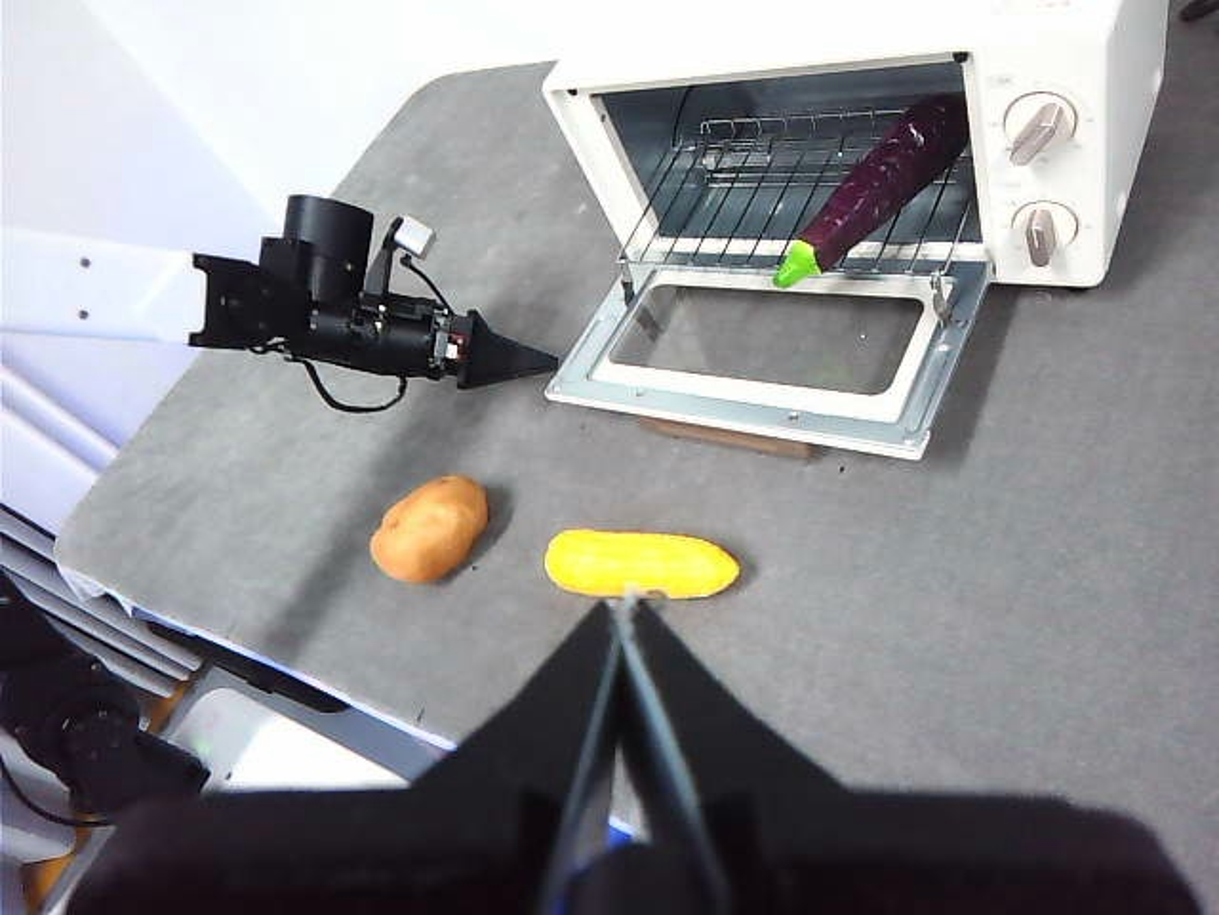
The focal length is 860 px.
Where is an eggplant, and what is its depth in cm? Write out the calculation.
Pixel: (877, 182)
Endpoints: (848, 172), (897, 214)
Size in pixels = √((897 − 848)² + (214 − 172)²) = 65 px
True size ≈ 4.2 cm
Distance = focal length × true size ÷ size in pixels = 860 × 4.2 ÷ 65 = 55.6 cm
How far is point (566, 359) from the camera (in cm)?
74.2
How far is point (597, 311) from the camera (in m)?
0.702
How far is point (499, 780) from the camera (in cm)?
7.9
